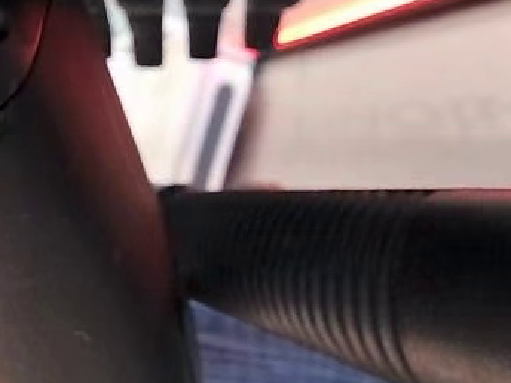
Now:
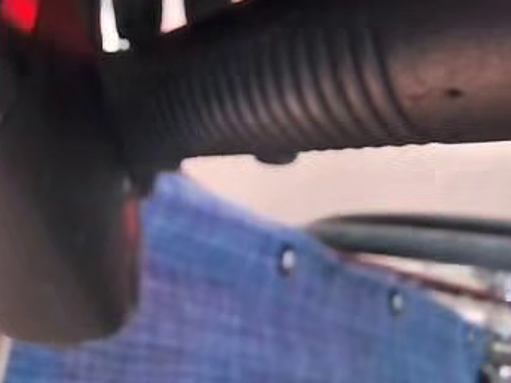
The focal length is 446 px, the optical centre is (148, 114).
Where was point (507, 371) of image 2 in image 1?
out of view
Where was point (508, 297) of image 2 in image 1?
out of view
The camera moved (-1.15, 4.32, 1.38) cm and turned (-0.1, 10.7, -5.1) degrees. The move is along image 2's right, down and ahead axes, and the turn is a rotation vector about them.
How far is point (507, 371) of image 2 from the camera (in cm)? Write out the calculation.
Same point in image 1: out of view, so can't triangulate
Depth by eye: about 35.2 cm
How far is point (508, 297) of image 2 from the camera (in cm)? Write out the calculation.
Same point in image 1: out of view, so can't triangulate
Depth by eye: about 31.3 cm
